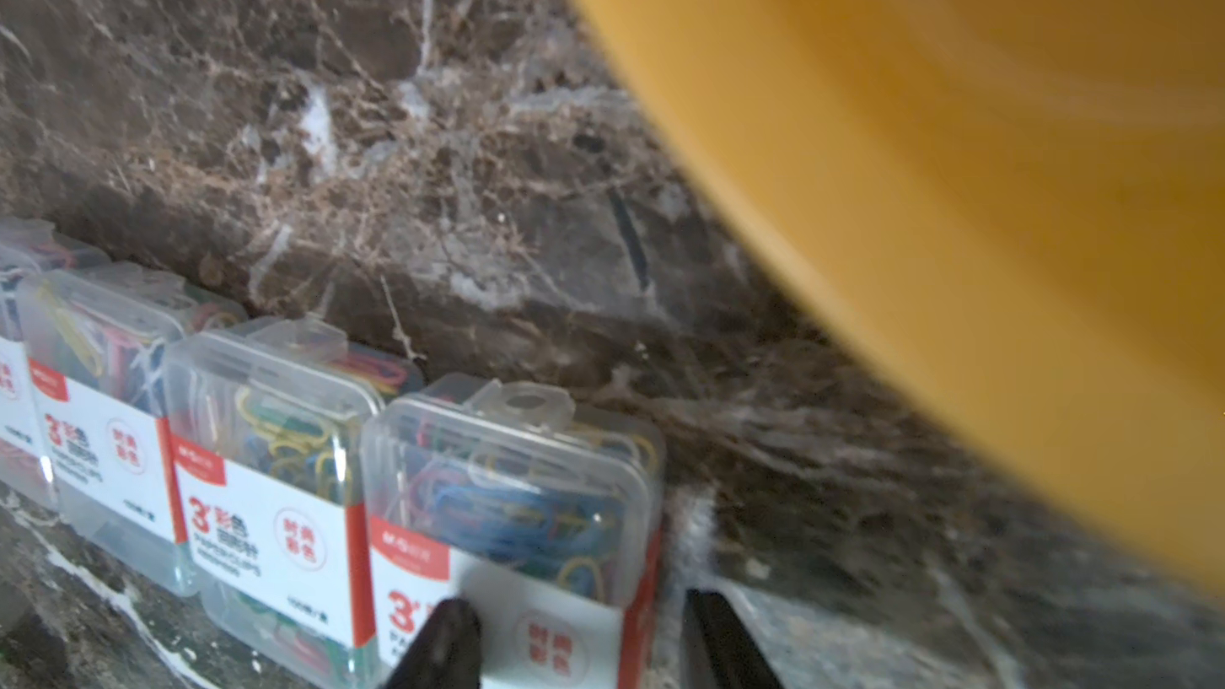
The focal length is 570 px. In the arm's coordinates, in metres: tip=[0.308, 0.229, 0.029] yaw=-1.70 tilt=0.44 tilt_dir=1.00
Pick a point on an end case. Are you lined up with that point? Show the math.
End case: at (520, 526)
Spot straight below the gripper: (585, 624)
Offset right in the image ≈ -0.009 m
Offset up in the image ≈ 0.017 m
Image right, in the arm's axes = (cos(yaw), sin(yaw)) = (cos(-1.70), sin(-1.70)) = (-0.129, -0.992)
Image up, in the arm's axes = (-sin(yaw), cos(yaw)) = (0.992, -0.129)
Move = offset right × image right + offset up × image up = -0.009 × (-0.129, -0.992) + 0.017 × (0.992, -0.129) = (0.018, 0.007) m
Goal = tip + move = (0.308, 0.229) + (0.018, 0.007) = (0.326, 0.236) m
Length of the move = √(0.018² + 0.007²) = 0.019 m
Lined up (within 0.02 m)? 0.019 < 0.02, so yes
